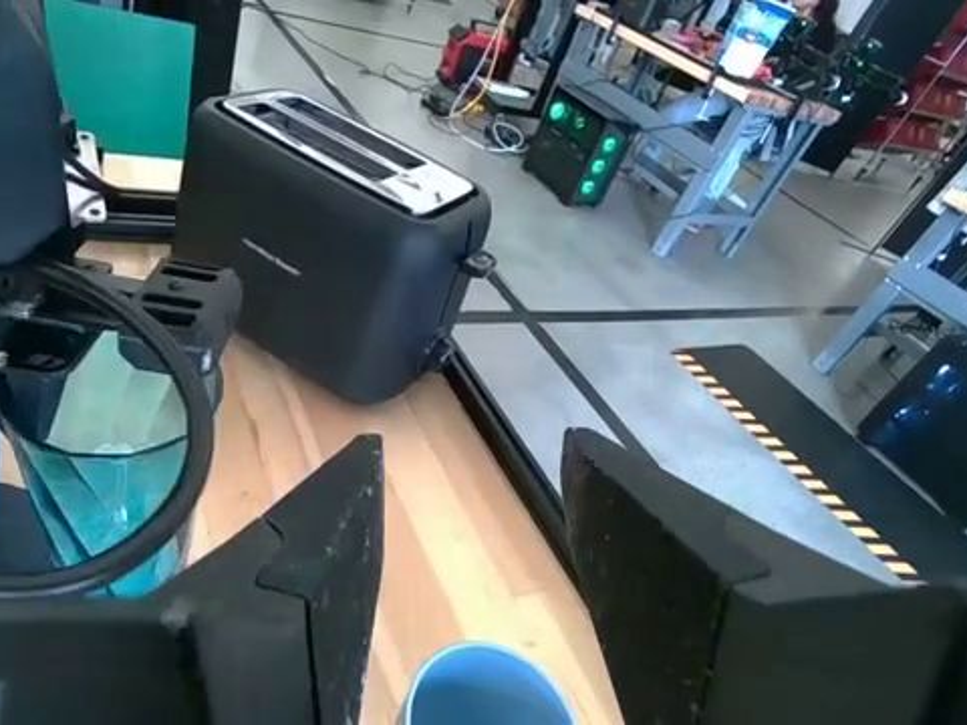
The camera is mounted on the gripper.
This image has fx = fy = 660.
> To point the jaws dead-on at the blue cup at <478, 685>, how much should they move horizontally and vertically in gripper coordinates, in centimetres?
The gripper should go 2.6 centimetres right and 18.9 centimetres down.
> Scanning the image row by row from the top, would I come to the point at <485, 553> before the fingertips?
No.
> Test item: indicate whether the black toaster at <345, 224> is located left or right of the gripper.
Left!
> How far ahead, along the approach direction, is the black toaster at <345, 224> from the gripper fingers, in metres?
Estimated 0.366 metres.
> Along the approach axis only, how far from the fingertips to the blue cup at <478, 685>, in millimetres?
Roughly 130 millimetres.
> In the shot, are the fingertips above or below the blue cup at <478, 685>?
The fingertips appear above the blue cup at <478, 685> in the shot.
